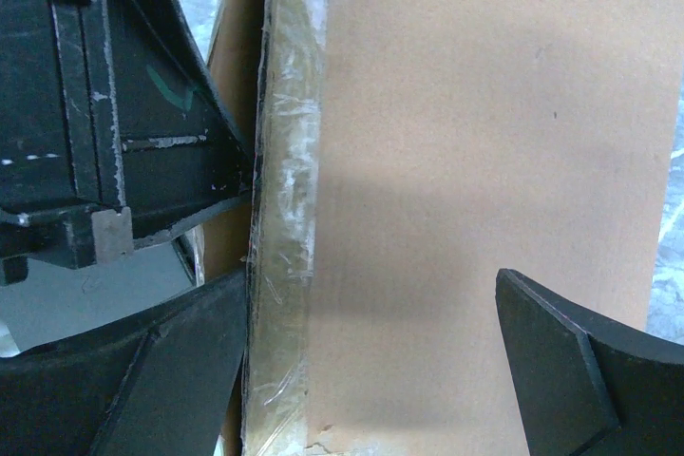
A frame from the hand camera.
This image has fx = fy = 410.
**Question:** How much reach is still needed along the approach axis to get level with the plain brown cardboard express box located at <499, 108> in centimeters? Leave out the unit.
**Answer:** 5.9

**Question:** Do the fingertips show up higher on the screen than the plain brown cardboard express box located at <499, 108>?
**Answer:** no

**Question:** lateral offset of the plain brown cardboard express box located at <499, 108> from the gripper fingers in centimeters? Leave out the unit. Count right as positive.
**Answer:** 4.8

